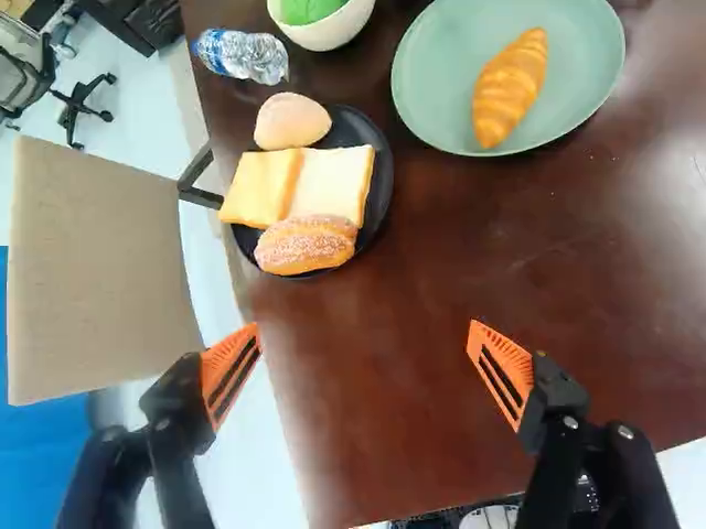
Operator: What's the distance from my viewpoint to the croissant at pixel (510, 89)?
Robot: ~27.4 centimeters.
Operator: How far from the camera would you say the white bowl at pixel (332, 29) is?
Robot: ~35.5 centimeters.
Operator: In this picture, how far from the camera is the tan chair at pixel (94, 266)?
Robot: ~45.9 centimeters.
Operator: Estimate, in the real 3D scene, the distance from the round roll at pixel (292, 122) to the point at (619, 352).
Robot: ~44.7 centimeters.
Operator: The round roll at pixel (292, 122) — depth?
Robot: ~34.9 centimeters.
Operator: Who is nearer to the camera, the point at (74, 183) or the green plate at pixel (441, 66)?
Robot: The green plate at pixel (441, 66).
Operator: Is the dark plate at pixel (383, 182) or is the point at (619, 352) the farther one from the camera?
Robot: The dark plate at pixel (383, 182).
